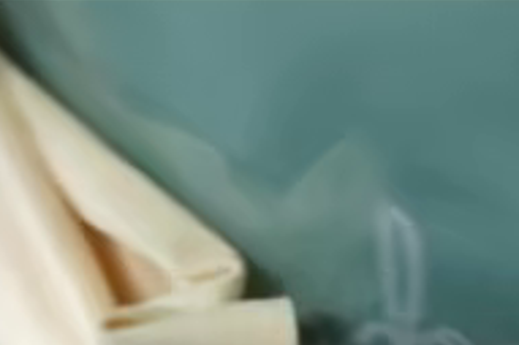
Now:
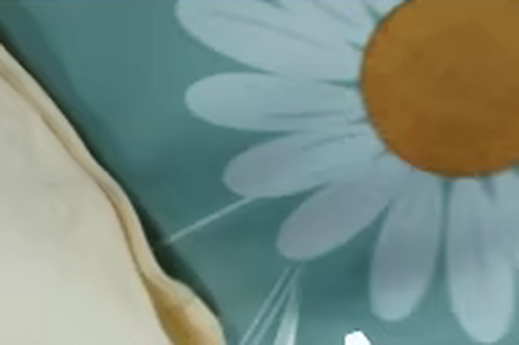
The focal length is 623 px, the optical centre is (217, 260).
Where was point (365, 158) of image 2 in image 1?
out of view
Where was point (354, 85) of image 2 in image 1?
out of view
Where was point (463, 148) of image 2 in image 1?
out of view
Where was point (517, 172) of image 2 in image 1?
out of view
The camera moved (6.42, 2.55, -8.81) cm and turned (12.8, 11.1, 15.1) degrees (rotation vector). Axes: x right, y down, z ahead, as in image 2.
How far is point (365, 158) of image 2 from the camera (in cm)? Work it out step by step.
Match in image 1: out of view, so can't triangulate
Depth ≈ 13.6 cm
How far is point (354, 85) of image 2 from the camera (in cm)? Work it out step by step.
Match in image 1: out of view, so can't triangulate
Depth ≈ 12.9 cm
